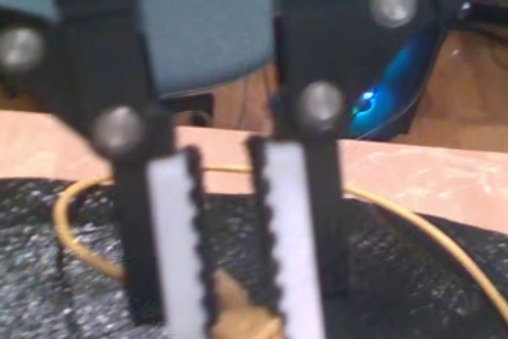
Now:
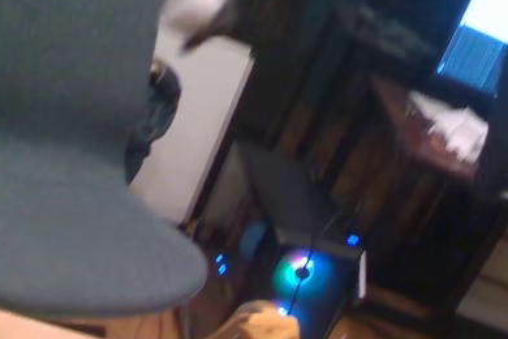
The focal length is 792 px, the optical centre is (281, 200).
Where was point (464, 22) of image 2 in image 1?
out of view
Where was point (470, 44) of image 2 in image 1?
out of view
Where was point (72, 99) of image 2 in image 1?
out of view
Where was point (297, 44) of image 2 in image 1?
out of view
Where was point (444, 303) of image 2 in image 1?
out of view
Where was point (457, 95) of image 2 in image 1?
out of view
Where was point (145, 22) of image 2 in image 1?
out of view
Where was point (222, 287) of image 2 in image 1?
hidden
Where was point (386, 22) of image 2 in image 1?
out of view
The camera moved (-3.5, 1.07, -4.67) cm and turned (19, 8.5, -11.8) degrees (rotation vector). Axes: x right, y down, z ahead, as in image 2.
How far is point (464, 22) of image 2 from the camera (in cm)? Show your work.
Same point in image 1: out of view, so can't triangulate
Depth by eye ≈ 224.6 cm
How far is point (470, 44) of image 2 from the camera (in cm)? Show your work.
Same point in image 1: out of view, so can't triangulate
Depth by eye ≈ 226.6 cm
